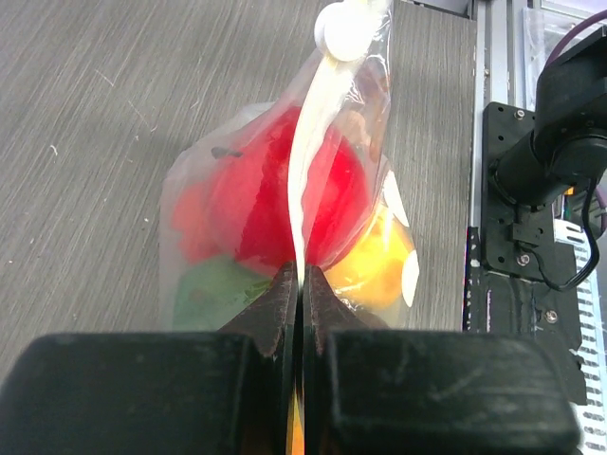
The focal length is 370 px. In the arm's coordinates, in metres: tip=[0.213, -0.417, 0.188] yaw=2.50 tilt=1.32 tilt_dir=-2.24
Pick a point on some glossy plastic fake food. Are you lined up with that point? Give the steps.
Glossy plastic fake food: at (257, 203)
Going straight down, the gripper lands at: (297, 271)
Gap right in the picture: about -0.018 m
Gap up in the picture: about 0.030 m
Picture right, in the arm's axes = (cos(yaw), sin(yaw)) = (cos(2.50), sin(2.50)) = (-0.801, 0.598)
Picture up, in the arm's axes = (-sin(yaw), cos(yaw)) = (-0.598, -0.801)
Move = gap right * picture right + gap up * picture up = -0.018 * (-0.801, 0.598) + 0.030 * (-0.598, -0.801) = (-0.004, -0.035) m
Goal = tip + move = (0.213, -0.417) + (-0.004, -0.035) = (0.209, -0.452) m
Length of the move = sqrt((-0.004)^2 + (-0.035)^2) = 0.035 m
Lined up (within 0.02 m)? 0.035 >= 0.02, so no
